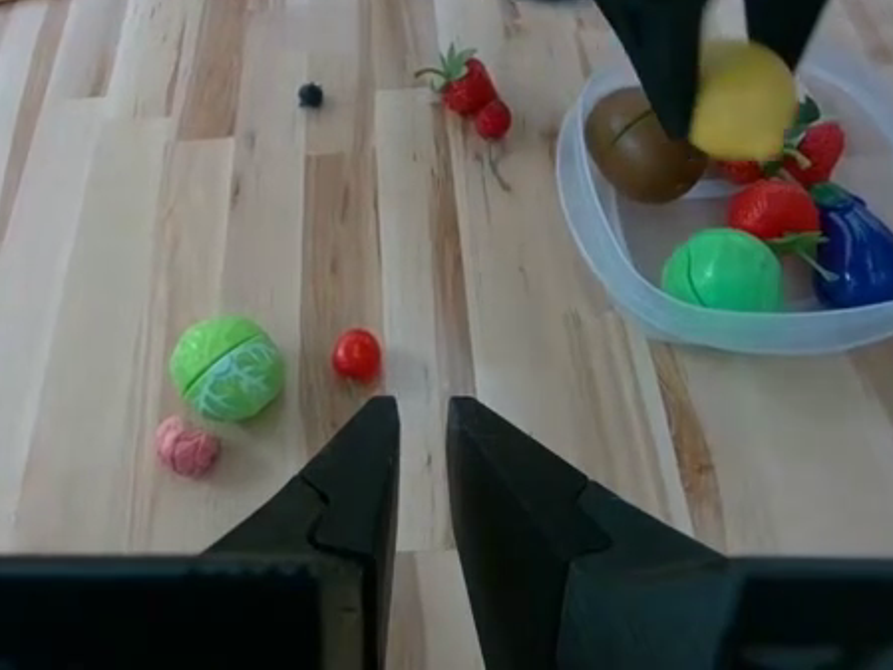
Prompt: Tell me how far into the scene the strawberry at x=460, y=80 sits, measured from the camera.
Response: Approximately 376 mm.

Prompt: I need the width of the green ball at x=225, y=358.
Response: Approximately 49 mm.

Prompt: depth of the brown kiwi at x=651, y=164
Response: Approximately 315 mm.

